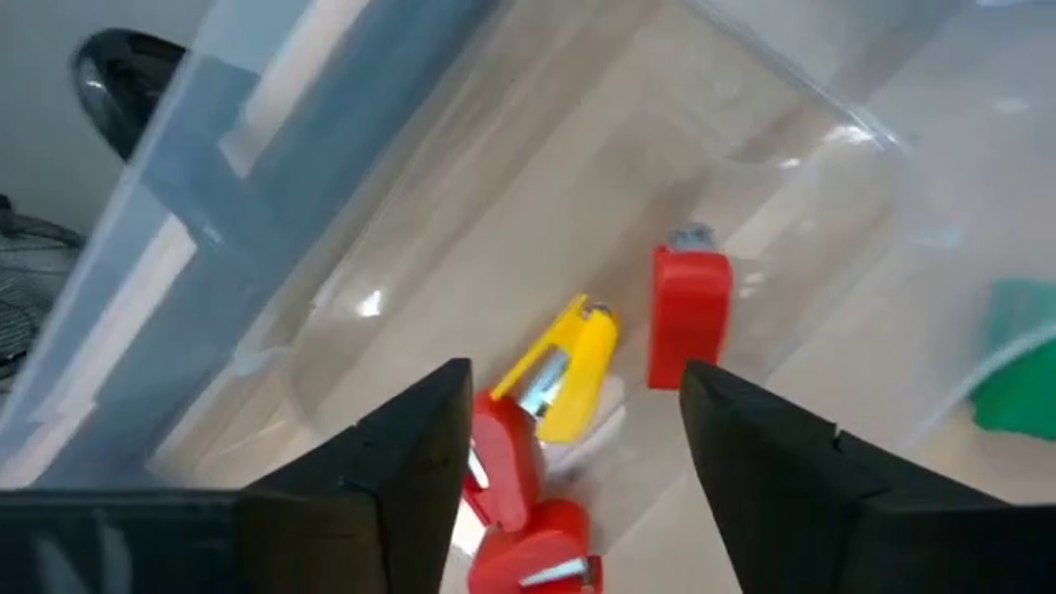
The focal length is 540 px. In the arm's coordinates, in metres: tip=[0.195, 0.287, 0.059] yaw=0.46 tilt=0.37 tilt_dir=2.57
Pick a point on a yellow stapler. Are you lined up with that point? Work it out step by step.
Yellow stapler: at (566, 367)
Where the gripper would land: (594, 370)
Offset right in the image ≈ -0.008 m
Offset up in the image ≈ 0.000 m
Image right, in the arm's axes = (cos(yaw), sin(yaw)) = (cos(0.46), sin(0.46)) = (0.896, 0.444)
Image up, in the arm's axes = (-sin(yaw), cos(yaw)) = (-0.444, 0.896)
Move = offset right * image right + offset up * image up = -0.008 * (0.896, 0.444) + 0.000 * (-0.444, 0.896) = (-0.007, -0.004) m
Target = tip + move = (0.195, 0.287) + (-0.007, -0.004) = (0.188, 0.283) m
Length of the move = sqrt((-0.007)^2 + (-0.004)^2) = 0.008 m
Lined up (within 0.02 m)? 0.008 < 0.02, so yes
